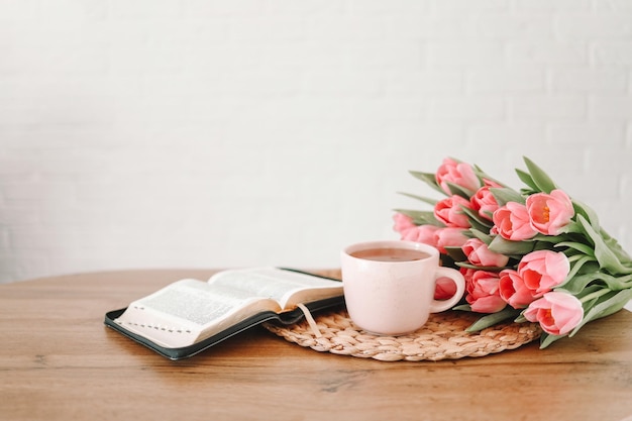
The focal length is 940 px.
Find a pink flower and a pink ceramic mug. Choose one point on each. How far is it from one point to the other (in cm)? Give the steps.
Pink flower: at (555, 312), depth: about 92.0 cm
Pink ceramic mug: at (394, 285), depth: about 96.7 cm
Gap across the image: about 15.7 cm
Depth gap = 96.7 - 92.0 = 4.7 cm
Total distance = sqrt(gap across the image^2 + depth gap^2) = sqrt(15.7^2 + 4.7^2) = 16.4 cm
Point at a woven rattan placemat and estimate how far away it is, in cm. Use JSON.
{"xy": [409, 345], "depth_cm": 95.3}
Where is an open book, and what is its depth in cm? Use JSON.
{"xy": [220, 308], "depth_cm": 100.1}
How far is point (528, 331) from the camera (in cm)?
98.4
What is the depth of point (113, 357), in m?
0.949
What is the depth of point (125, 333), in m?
0.993
